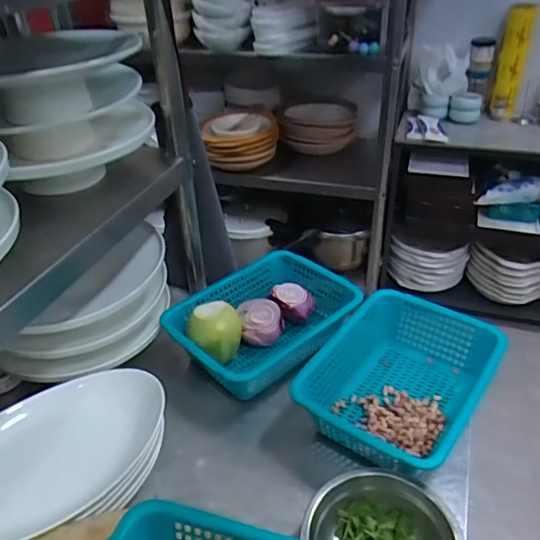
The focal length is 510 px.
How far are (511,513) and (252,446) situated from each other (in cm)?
109.5

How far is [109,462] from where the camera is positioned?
2.272 ft

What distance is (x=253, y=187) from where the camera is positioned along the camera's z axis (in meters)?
2.185

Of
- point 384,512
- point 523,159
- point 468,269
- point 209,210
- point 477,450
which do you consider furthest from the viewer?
point 468,269

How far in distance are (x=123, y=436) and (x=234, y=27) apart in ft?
4.846

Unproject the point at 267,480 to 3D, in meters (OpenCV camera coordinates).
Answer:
(-0.003, 0.288, 0.700)

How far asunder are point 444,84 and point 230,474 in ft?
6.253

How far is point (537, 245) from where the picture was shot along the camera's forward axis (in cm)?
198.9

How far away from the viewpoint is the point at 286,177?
2083 mm

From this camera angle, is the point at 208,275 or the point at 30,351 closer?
the point at 30,351

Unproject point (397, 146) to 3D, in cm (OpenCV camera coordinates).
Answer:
(48.1, -46.6, 192.8)

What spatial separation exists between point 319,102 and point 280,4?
0.519 meters

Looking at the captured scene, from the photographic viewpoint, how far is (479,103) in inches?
82.94

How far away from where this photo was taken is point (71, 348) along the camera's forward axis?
0.776m

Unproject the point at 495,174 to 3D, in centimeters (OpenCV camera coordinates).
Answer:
(88.2, -37.5, 199.9)

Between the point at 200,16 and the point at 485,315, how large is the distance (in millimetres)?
1660

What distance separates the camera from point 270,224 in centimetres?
218.9

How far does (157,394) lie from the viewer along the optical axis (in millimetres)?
710

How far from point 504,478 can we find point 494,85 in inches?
61.71

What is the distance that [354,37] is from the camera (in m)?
1.574

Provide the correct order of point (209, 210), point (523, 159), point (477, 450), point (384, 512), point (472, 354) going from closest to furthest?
point (384, 512), point (472, 354), point (209, 210), point (477, 450), point (523, 159)

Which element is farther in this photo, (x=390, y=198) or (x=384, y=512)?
(x=390, y=198)

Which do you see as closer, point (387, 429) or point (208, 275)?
point (387, 429)
